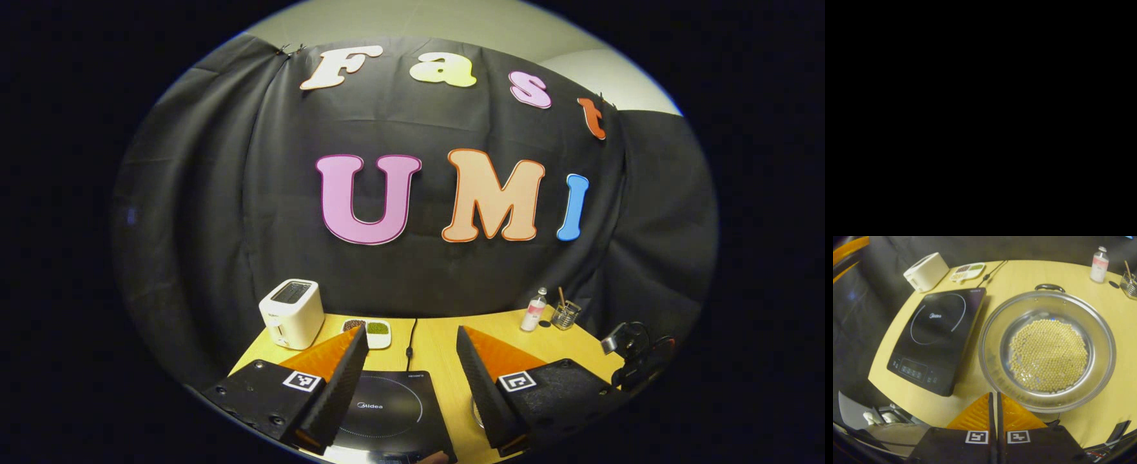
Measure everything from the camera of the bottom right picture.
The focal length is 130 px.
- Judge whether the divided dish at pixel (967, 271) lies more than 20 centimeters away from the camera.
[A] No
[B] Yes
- [B]
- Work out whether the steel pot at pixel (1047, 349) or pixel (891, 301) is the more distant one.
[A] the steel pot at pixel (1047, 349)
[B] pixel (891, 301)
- [B]
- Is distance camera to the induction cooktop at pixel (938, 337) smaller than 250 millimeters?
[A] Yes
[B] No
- [B]
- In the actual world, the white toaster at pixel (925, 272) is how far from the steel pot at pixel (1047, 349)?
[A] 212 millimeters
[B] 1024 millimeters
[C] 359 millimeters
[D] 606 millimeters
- [D]
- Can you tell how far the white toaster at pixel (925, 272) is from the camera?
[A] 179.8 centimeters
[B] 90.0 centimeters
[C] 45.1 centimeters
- [C]
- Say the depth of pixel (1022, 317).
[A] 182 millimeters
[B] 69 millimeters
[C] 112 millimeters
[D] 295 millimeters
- [D]
